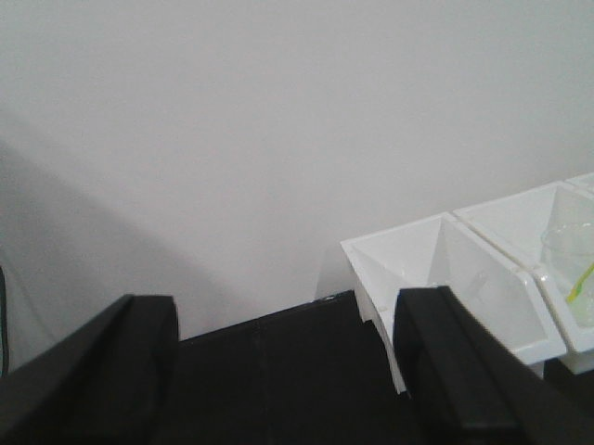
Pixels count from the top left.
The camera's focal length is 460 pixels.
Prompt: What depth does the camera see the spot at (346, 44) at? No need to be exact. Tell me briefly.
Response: Measured from the camera, the spot at (346, 44) is 61 centimetres away.

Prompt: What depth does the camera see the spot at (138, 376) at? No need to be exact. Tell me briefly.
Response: Measured from the camera, the spot at (138, 376) is 8 centimetres away.

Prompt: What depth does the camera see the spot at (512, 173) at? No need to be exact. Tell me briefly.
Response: Measured from the camera, the spot at (512, 173) is 70 centimetres away.

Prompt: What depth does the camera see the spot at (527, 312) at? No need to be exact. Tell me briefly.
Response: Measured from the camera, the spot at (527, 312) is 46 centimetres away.

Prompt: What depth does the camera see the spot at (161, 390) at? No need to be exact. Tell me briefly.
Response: Measured from the camera, the spot at (161, 390) is 10 centimetres away.

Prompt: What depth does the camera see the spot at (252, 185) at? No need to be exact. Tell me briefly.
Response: Measured from the camera, the spot at (252, 185) is 65 centimetres away.

